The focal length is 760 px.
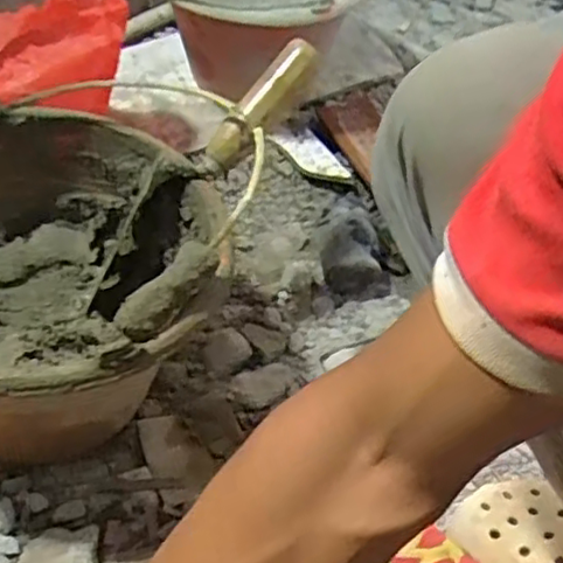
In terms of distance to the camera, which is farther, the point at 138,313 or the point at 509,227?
the point at 138,313

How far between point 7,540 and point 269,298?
1.084ft

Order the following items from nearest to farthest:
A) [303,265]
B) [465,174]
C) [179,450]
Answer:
[465,174] → [179,450] → [303,265]

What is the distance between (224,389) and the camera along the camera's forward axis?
708mm

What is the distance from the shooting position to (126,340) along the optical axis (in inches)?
19.35

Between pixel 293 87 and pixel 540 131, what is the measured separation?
0.364 m

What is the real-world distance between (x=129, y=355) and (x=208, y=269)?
83mm

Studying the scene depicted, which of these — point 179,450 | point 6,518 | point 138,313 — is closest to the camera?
point 138,313

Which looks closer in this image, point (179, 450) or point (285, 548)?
point (285, 548)

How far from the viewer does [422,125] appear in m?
0.334

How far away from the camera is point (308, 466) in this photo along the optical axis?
13.30 inches

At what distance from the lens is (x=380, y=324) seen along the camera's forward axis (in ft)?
2.528

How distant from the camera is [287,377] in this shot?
0.722 meters

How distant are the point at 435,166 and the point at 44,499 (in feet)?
1.448

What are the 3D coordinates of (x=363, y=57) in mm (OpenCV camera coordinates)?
(110, -299, 1006)

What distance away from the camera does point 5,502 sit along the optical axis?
23.74 inches

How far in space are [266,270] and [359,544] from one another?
48.3cm

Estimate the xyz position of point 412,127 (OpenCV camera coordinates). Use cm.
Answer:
(5.8, -6.8, 33.5)

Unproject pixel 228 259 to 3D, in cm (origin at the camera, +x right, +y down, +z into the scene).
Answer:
(-4.0, -1.6, 56.6)

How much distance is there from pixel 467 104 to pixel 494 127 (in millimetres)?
16

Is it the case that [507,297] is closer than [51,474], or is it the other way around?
[507,297]

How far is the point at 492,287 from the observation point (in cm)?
27.8

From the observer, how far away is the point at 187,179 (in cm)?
62.7
